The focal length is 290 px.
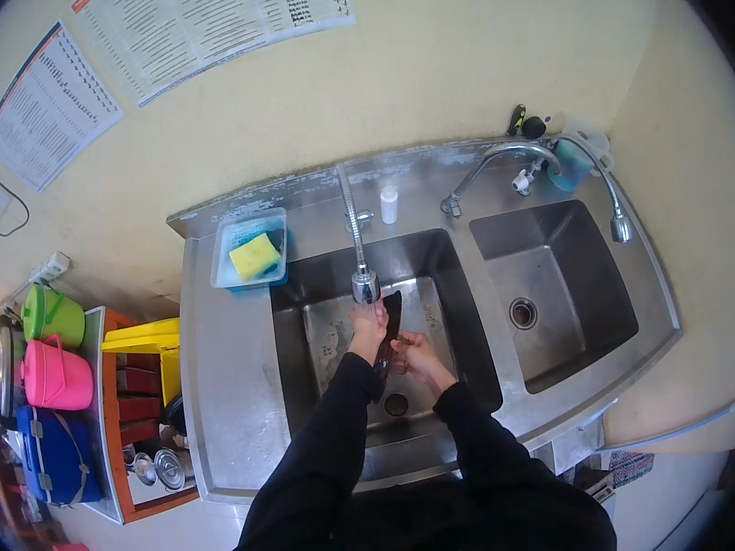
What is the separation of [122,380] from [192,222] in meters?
1.068

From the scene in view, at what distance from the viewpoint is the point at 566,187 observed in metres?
0.687

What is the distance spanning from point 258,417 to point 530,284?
952 millimetres

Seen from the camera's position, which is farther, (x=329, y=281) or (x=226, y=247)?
(x=329, y=281)

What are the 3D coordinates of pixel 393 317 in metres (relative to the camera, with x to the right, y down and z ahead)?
(0.053, 0.084, 0.567)

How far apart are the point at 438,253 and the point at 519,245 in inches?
15.46

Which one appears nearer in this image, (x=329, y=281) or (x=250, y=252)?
(x=250, y=252)

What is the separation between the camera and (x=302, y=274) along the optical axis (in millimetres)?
895

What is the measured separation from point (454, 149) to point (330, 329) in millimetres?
658

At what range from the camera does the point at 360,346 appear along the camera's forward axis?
463 millimetres

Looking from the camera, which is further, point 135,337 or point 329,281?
point 329,281

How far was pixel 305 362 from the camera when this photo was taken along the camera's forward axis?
2.770ft

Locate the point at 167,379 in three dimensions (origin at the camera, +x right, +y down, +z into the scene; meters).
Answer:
(-0.801, 0.427, 0.882)

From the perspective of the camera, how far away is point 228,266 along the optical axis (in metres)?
0.625

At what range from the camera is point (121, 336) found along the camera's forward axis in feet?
1.893

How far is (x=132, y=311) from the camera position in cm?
102.6

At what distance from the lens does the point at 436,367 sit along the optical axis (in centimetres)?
45.7

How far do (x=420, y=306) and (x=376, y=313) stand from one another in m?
0.451

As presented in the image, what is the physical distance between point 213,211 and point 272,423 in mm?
540

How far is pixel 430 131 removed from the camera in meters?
0.615

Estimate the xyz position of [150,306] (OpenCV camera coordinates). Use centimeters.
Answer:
(-100.5, 14.8, 103.5)
